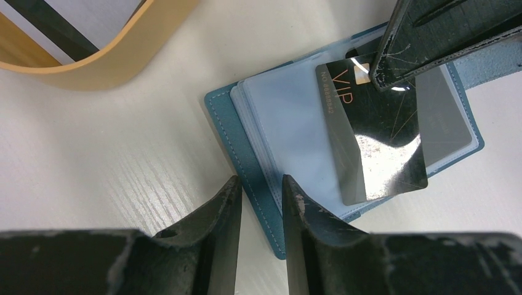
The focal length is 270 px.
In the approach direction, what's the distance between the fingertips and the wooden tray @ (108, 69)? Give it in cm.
2.0
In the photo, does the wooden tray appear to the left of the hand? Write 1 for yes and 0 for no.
1
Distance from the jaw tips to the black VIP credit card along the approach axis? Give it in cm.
3.4
